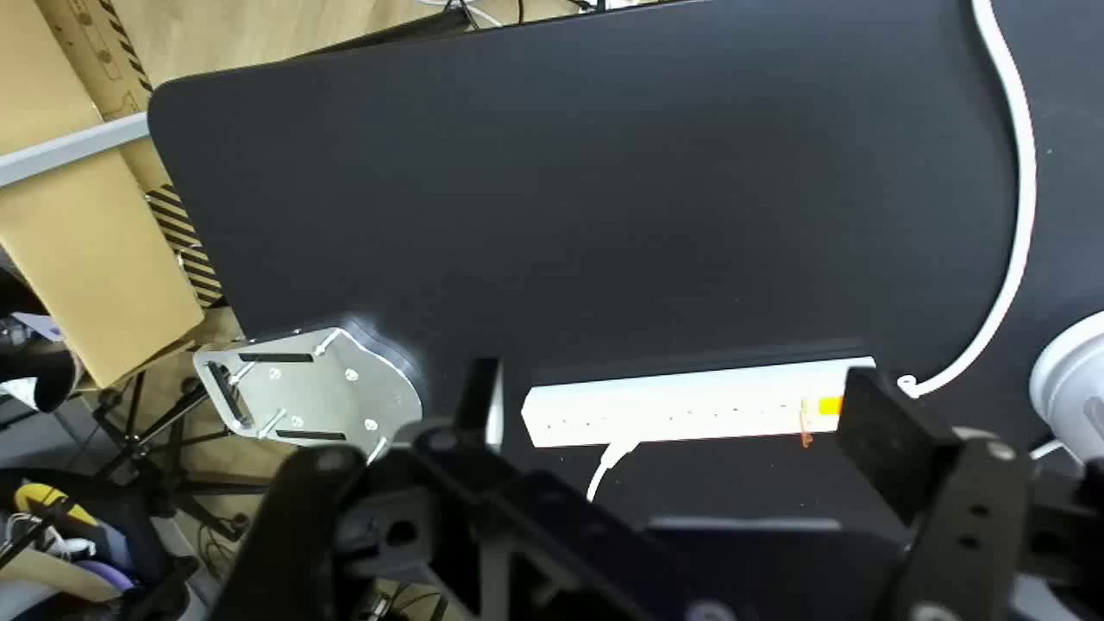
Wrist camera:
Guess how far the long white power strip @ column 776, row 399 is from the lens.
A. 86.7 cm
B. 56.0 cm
B
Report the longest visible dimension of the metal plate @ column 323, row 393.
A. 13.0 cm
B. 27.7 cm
B
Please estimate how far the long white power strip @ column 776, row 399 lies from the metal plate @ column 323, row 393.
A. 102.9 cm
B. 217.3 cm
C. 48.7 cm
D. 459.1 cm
C
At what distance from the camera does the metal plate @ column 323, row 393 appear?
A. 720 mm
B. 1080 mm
A
